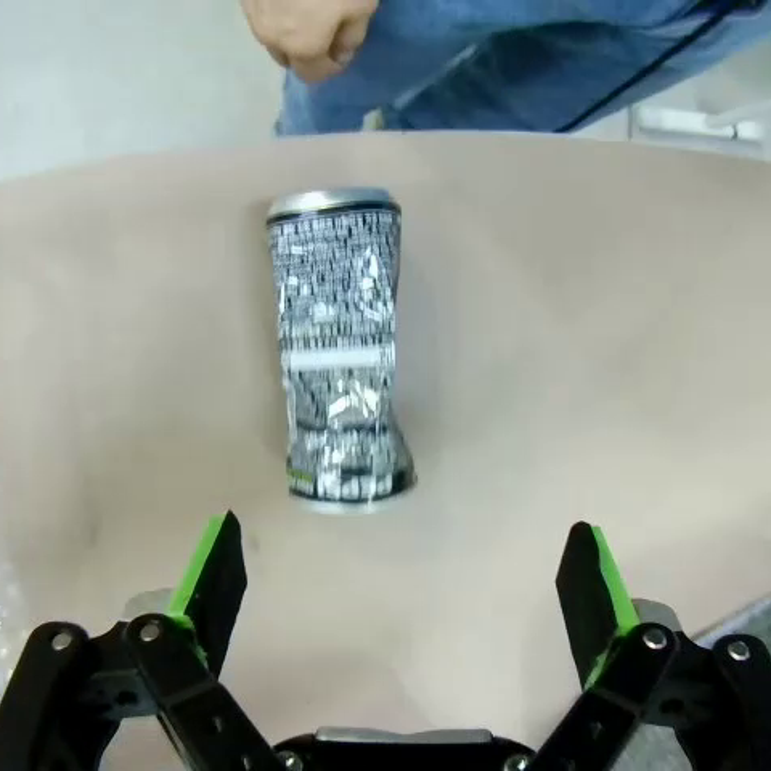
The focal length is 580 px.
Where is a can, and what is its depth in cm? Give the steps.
Location: (336, 240)
Opposite edges: (332, 190), (349, 501)
Apparent span = √((349 - 332)² + (501 - 190)²) = 311 px
Real span ≈ 11.1 cm
Depth = focal length × real span / apparent span = 580 × 11.1 / 311 = 20.7 cm
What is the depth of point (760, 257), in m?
0.287
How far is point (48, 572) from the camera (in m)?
0.232
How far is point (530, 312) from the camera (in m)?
0.261
